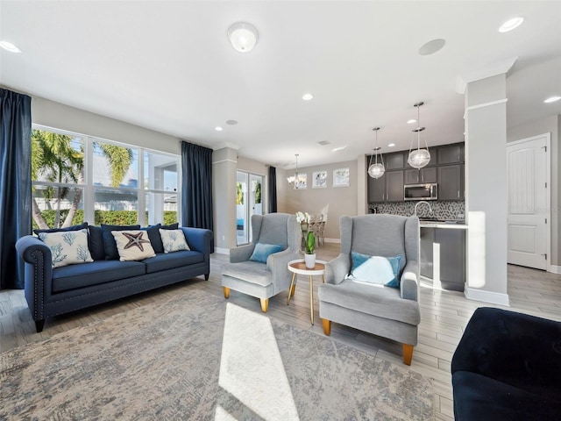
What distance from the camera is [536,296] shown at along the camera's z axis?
2789 millimetres

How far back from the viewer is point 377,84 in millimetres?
2877

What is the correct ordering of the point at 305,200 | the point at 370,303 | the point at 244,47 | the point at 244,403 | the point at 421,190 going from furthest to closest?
the point at 305,200 → the point at 421,190 → the point at 244,47 → the point at 370,303 → the point at 244,403

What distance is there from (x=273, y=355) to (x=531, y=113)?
5.64 metres

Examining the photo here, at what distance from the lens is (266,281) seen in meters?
2.32

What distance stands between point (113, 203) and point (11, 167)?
1.30m

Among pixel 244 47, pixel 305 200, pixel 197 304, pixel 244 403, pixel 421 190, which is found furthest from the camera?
pixel 305 200

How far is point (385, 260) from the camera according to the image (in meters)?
2.06

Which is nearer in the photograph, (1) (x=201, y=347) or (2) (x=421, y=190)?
(1) (x=201, y=347)

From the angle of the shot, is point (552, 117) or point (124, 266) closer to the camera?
point (124, 266)

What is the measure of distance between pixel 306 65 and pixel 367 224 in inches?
76.1

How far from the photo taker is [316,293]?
2879mm

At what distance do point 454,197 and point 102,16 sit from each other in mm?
6990

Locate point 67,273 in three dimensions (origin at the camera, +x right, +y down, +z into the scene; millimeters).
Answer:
(-2172, 638, 2193)

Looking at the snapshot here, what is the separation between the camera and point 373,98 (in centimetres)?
324

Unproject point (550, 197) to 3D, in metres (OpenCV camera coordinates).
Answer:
(4.82, -0.23, 3.85)

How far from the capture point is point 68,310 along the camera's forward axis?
2.16 metres

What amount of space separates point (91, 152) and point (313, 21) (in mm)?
4075

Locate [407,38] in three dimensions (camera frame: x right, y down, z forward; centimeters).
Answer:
(123, -167, 209)

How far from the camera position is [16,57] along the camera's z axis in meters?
2.35

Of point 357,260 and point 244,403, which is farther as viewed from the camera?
point 357,260

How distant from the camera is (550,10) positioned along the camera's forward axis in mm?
1793

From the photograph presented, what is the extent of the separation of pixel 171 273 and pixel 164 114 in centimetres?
271
